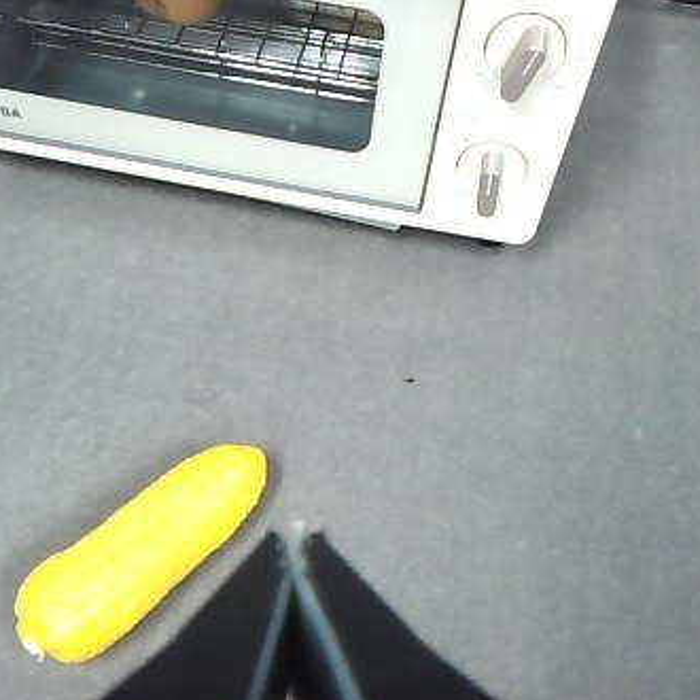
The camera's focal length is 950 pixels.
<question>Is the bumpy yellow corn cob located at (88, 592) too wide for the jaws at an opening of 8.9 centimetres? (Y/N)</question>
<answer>N</answer>
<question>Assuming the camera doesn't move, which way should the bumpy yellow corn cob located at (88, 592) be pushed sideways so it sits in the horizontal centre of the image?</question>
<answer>right</answer>
